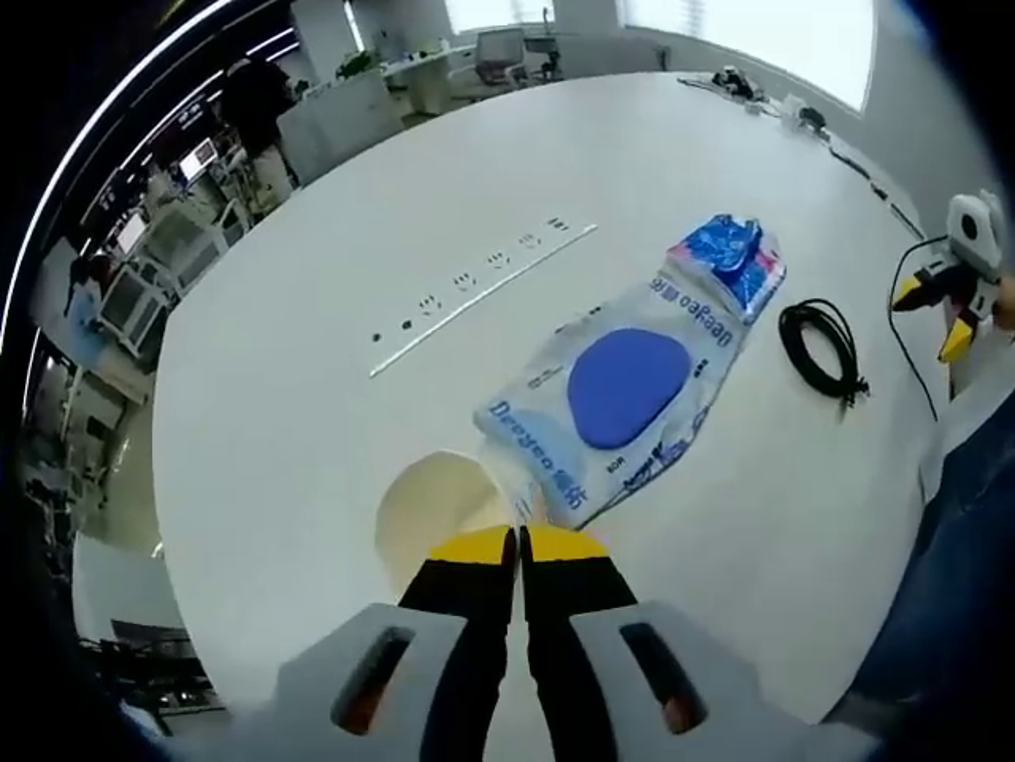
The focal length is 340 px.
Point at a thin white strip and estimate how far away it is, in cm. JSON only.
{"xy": [590, 229], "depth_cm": 33.9}
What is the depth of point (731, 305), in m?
0.24
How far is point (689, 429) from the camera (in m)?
0.22
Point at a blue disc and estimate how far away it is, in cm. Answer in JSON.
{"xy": [622, 381], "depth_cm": 23.7}
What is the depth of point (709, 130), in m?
0.48
